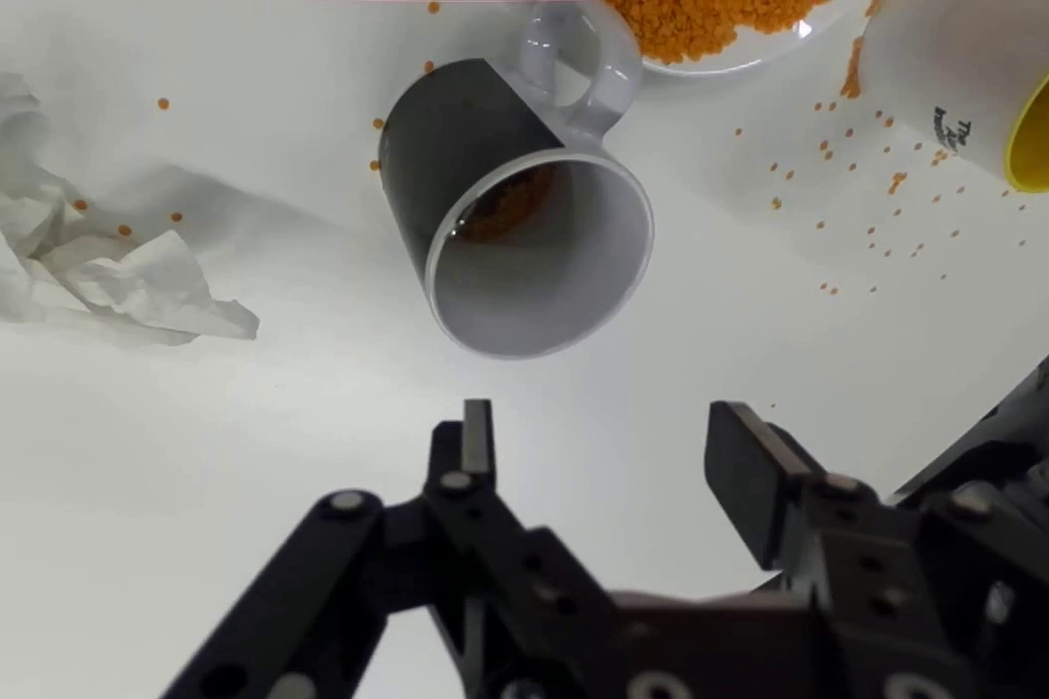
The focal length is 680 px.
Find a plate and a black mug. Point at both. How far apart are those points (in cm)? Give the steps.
Plate: at (754, 48), depth ≈ 30.9 cm
Black mug: at (520, 207), depth ≈ 32.4 cm
Difference across the image ≈ 12.6 cm
Depth difference = 32.4 - 30.9 = 1.5 cm
Straight-line distance = sqrt(difference across the image^2 + depth difference^2) = sqrt(12.6^2 + 1.5^2) = 12.7 cm
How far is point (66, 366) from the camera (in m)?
0.333
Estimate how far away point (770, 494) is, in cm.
12.8
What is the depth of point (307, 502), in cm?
44.7
